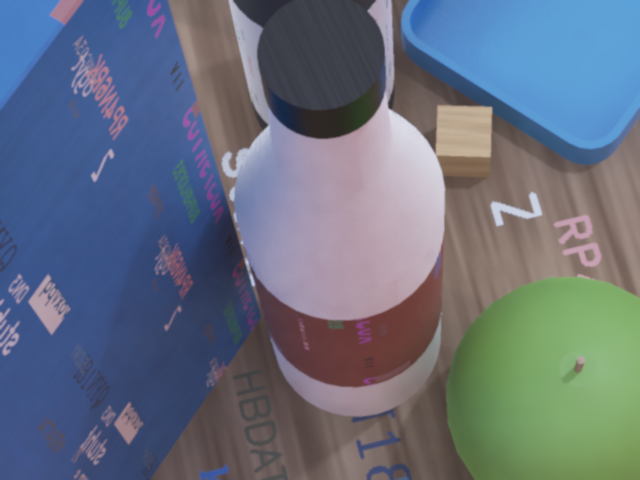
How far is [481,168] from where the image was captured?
0.63 m

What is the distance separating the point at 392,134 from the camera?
455 millimetres

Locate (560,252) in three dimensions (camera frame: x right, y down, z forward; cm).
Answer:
(8.7, 0.5, 63.0)

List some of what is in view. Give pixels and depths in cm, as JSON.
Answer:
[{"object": "bottle", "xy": [341, 215], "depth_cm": 45.7}]

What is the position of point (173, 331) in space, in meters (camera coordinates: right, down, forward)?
(-0.045, 0.028, 0.540)

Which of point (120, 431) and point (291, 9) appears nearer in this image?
point (291, 9)

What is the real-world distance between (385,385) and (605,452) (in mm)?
82

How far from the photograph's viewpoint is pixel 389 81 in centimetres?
62.6

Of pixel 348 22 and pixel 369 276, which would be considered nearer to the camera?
pixel 348 22

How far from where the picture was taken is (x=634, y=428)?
0.54 metres

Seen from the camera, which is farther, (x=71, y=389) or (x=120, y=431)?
(x=120, y=431)

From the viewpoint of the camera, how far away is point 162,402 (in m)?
0.57

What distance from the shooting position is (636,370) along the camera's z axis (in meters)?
0.54

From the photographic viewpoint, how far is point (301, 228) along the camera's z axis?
465 millimetres

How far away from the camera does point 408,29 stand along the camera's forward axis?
647 millimetres

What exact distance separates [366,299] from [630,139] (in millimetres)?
192

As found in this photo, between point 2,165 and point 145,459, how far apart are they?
0.790ft

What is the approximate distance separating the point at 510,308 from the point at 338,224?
4.57 inches
